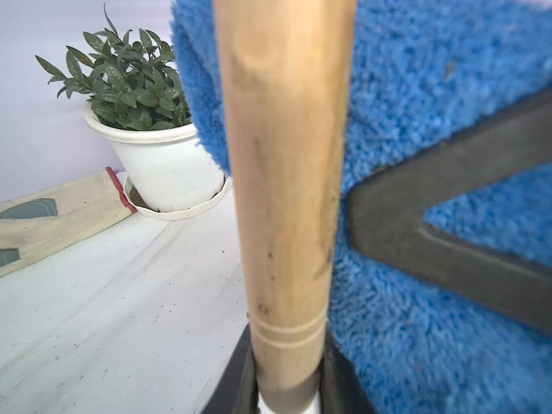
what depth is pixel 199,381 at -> 23 centimetres
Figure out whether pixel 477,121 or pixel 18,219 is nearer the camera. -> Pixel 477,121
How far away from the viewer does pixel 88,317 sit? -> 27 centimetres
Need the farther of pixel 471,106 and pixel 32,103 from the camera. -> Pixel 32,103
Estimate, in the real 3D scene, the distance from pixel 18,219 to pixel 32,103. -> 16 centimetres
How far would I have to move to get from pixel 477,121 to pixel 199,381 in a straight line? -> 28 centimetres
